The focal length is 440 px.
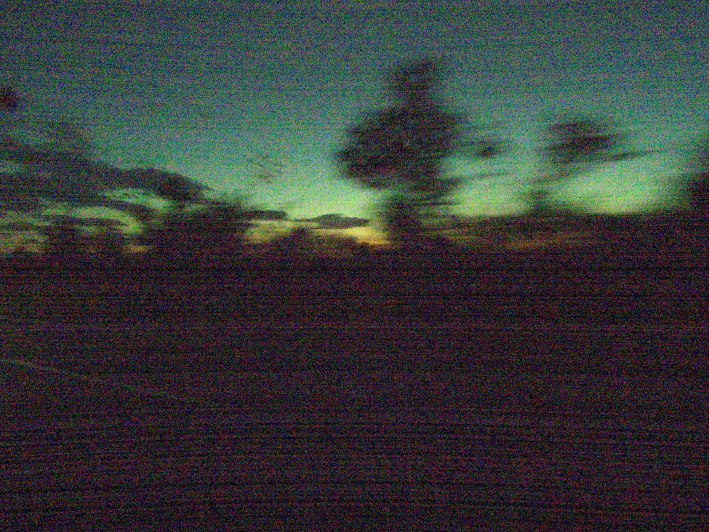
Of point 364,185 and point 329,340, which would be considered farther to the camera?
point 364,185

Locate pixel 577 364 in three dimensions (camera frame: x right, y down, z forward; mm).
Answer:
(3898, 1665, 7754)

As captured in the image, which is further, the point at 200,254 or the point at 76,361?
the point at 200,254

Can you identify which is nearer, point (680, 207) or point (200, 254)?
point (680, 207)

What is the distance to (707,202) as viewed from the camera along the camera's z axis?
40.5ft

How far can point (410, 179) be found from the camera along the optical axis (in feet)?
61.4

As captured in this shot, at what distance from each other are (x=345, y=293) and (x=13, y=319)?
12.5 metres

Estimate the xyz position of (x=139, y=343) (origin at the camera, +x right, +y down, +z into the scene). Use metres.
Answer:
(-4.97, 1.71, 9.83)

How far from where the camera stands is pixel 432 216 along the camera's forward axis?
60.2ft

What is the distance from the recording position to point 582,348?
9562 mm

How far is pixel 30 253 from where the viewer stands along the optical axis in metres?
34.6

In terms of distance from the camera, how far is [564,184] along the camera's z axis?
15215 mm

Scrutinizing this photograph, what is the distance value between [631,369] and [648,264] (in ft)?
26.0

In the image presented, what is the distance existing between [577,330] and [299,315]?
8.09 metres

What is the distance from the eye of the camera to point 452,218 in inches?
681

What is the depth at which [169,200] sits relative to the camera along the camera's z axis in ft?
82.4

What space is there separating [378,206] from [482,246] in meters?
4.24

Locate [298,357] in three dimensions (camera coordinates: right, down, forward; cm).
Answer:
(-108, 168, 825)

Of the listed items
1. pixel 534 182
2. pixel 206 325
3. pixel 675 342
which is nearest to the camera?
pixel 675 342

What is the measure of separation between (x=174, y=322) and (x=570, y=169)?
48.5 feet

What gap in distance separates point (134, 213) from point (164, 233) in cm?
307

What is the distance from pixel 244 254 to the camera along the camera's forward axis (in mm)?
22420

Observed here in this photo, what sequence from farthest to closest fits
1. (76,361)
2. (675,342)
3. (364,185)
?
(364,185), (675,342), (76,361)
